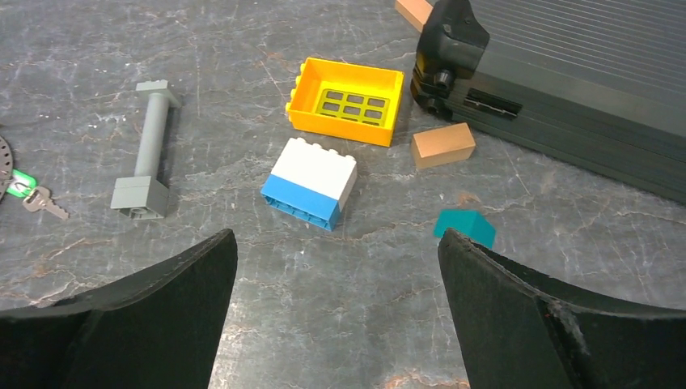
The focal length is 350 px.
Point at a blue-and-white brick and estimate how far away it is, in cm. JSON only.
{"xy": [311, 181], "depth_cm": 29.2}
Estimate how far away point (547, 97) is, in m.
0.252
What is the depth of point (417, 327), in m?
0.275
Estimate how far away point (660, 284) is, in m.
0.276
